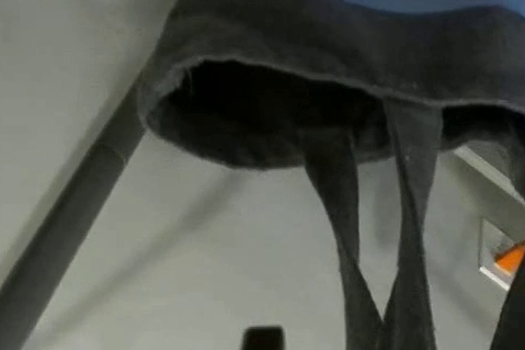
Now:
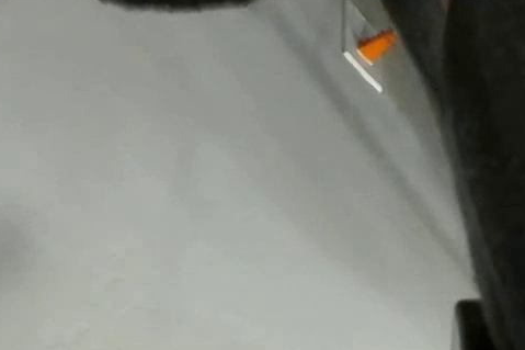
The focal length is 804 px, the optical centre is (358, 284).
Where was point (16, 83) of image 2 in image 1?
[166, 339]
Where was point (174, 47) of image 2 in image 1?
[306, 289]
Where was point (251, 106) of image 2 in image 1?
hidden
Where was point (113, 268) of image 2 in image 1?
out of view
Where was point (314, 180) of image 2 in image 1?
out of view
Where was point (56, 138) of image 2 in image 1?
out of view
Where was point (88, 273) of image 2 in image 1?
out of view
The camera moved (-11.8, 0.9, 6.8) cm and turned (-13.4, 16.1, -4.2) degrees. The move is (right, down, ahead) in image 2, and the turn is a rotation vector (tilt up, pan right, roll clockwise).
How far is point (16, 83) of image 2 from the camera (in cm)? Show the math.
In image 1: (166, 339)
Lens distortion: small
Without the rotation = (166, 339) rotated by (13.4, -16.1, 4.2) degrees = (-100, 118)
Disparity in x = -100 - 16 = -116 px
Pixels from centre = -100 - 358 = -458 px
Depth = (focal length * move right - pixels from centre * move ahead) / disparity = (804 * (-11.8) - (-458) * 6.8) / (-116) = (-9487.2 - (-3114.4)) / (-116) = -6372.8 / (-116) = 54.9 cm
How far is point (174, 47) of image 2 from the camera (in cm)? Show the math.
In image 1: (306, 289)
Lens distortion: small
Without the rotation = (306, 289) rotated by (13.4, -16.1, 4.2) degrees = (70, 78)
Disparity in x = 70 - 174 = -104 px
Pixels from centre = 70 - 358 = -288 px
Depth = (focal length * move right - pixels from centre * move ahead) / disparity = (804 * (-11.8) - (-288) * 6.8) / (-104) = (-9487.2 - (-1958.4)) / (-104) = -7528.8 / (-104) = 72.4 cm
